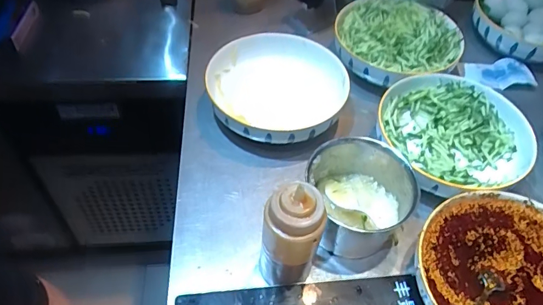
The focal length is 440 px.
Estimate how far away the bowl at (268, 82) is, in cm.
73.0
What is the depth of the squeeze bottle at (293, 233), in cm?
49.0
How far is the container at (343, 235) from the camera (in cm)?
58.0
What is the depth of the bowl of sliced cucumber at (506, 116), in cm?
68.9
